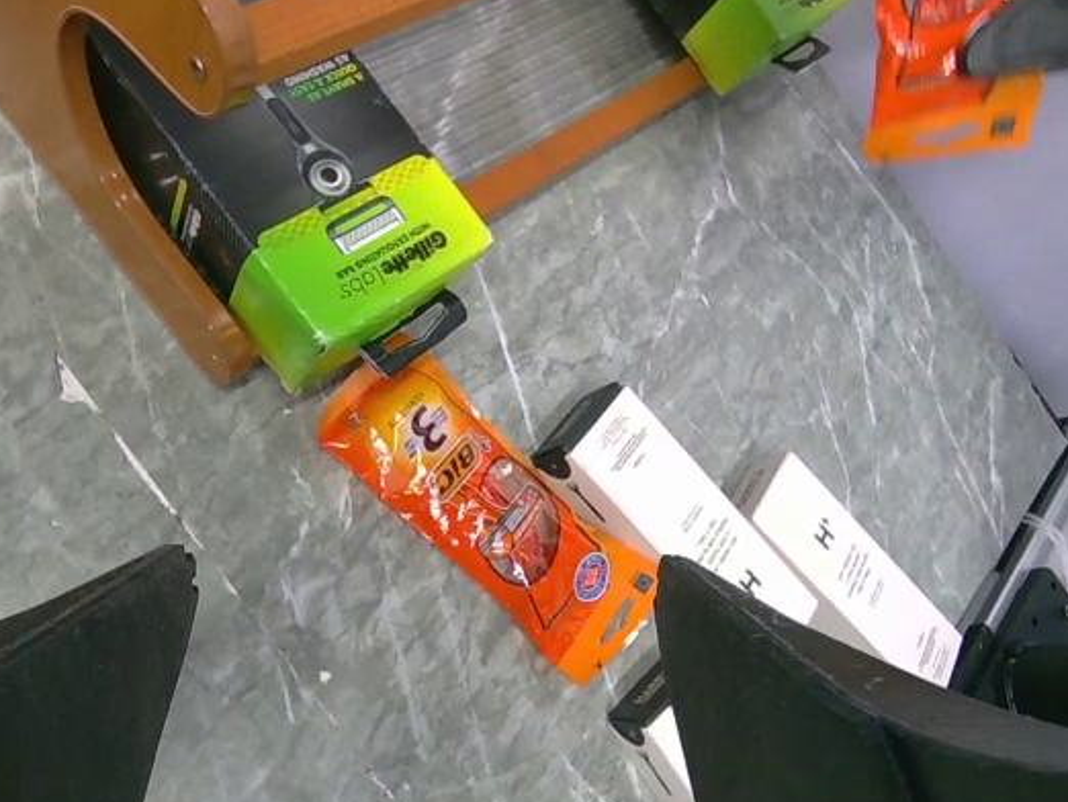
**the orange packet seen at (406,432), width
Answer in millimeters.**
60 millimeters

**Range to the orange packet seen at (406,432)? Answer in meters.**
0.370 meters

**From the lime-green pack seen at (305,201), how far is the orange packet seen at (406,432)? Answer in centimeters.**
11.1 centimeters

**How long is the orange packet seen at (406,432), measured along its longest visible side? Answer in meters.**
0.185 meters

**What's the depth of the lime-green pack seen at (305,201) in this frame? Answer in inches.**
12.2 inches

